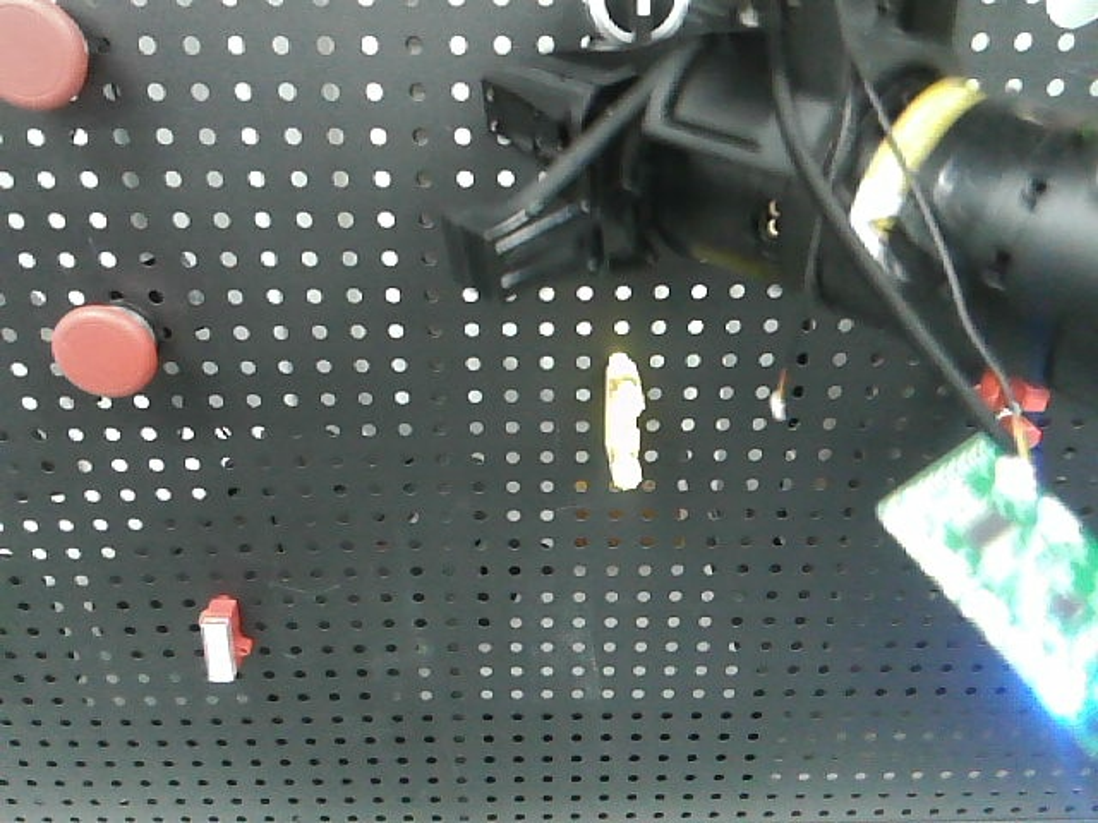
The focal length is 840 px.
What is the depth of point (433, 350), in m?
0.36
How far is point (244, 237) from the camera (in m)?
0.34
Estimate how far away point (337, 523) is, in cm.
39.5
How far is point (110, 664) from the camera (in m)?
0.43
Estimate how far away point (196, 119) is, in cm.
31.6
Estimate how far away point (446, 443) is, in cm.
38.0
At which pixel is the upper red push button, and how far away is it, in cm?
(43, 48), 28.1 cm
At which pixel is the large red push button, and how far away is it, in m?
(108, 352), 0.329 m
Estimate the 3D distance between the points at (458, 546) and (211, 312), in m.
0.15
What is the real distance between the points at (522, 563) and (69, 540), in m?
0.21
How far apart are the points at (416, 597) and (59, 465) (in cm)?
17.3
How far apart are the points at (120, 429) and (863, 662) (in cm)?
37.9
